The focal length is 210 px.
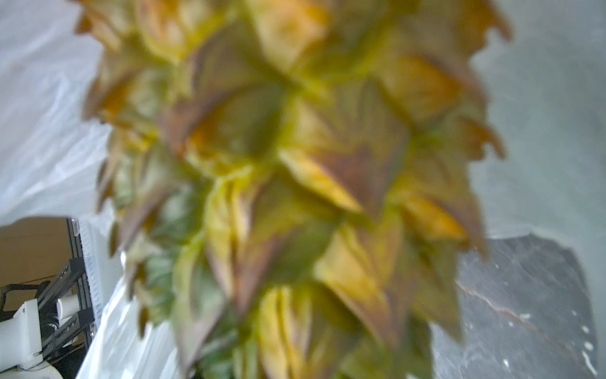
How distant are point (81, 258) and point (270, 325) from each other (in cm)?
66.7

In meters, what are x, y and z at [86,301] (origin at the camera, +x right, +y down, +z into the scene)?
(-0.474, 0.237, 0.476)

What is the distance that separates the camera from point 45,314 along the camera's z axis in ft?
1.746

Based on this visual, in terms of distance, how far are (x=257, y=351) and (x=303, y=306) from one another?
0.048ft

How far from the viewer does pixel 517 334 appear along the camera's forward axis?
5.78 inches

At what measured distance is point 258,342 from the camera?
0.162 feet

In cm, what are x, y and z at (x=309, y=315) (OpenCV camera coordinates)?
(0.3, 2.6, 4.7)

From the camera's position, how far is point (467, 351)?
6.28 inches

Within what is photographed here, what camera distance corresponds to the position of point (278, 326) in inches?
1.86

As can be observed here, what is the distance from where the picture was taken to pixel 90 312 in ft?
1.506

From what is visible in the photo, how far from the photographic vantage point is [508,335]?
0.149m

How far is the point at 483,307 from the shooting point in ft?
0.511
